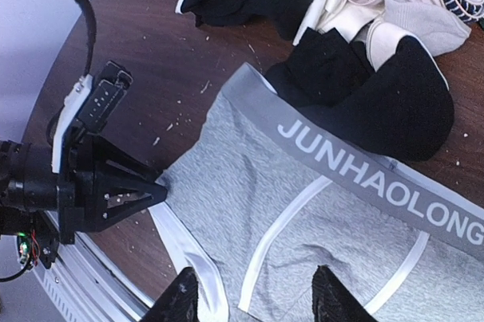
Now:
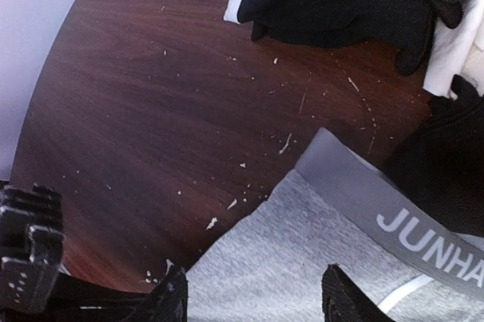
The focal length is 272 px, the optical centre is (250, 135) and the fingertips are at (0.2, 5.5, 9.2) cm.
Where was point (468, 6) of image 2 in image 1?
out of view
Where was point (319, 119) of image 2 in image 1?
[227, 71]
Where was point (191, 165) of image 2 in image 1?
[149, 105]
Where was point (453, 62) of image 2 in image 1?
[308, 20]
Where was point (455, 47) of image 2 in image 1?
[310, 10]
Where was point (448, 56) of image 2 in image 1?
[306, 18]
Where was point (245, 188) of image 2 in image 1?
[179, 116]
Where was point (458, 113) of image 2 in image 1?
[304, 48]
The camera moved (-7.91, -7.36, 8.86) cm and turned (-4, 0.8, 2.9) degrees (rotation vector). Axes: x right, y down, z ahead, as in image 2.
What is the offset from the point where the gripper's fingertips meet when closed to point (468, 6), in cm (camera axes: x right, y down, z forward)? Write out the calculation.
In image 1: out of view, so can't triangulate
Depth ~ 11.1 cm
Right of the camera ~ 12.8 cm
Down from the camera ~ -7.6 cm
Offset = (right, down, depth) - fingertips = (12.8, -7.6, 11.1) - (0.2, 5.5, 9.2) = (12.6, -13.1, 1.9) cm
Would the fingertips close on that exact spot? no
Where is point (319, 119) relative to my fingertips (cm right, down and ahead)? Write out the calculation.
In image 1: (227, 71)
Lens distortion: small
Corrected for the turn = (227, 71) rotated by (4, -0.8, -2.9) degrees = (219, 52)
Parallax in x = 219 - 319 = -100 px
Pixels from centre = 219 - 250 = -31 px
Depth = (focal length * move right - pixels from centre * move ahead) / parallax = (272 * (-7.91) - (-31) * 8.86) / (-100) = (-2151.52 - (-274.66)) / (-100) = -1876.86 / (-100) = 18.8 cm
Right of the camera = (x - centre x) * depth / focal length = (319 - 250) * 18.8 / 272 = 4.8 cm
Down from the camera = (y - centre y) * depth / focal length = (119 - 135) * 18.8 / 272 = -1.1 cm
Offset = (right, down, depth) - fingertips = (4.8, -1.1, 18.8) - (0.2, 5.5, 9.2) = (4.6, -6.6, 9.6) cm
Would the fingertips close on that exact spot? no
